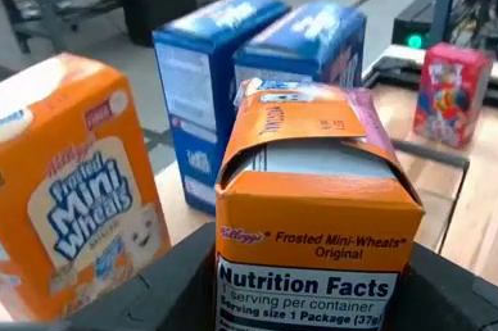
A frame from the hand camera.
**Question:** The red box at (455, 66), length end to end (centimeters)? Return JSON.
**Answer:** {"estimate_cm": 12.7}

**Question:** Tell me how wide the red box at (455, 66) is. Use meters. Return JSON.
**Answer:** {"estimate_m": 0.081}

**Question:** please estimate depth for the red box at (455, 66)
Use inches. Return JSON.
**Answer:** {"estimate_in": 20.7}

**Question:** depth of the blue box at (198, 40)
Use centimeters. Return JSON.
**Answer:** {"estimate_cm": 19.8}

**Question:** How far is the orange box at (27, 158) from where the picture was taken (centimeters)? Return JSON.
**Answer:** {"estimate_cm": 13.8}

